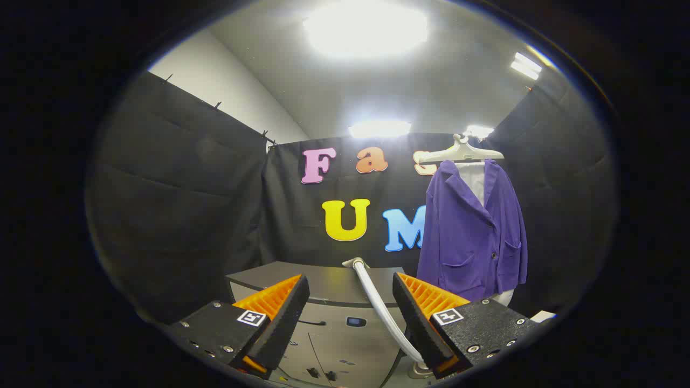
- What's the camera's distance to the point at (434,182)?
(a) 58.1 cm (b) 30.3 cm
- a
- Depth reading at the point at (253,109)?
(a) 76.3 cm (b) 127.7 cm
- b
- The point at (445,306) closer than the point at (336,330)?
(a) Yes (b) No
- a
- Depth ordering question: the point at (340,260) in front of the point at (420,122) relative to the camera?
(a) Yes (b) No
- a
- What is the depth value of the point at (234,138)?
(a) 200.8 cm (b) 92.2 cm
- b
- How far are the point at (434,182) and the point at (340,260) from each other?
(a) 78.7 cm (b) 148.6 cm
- a
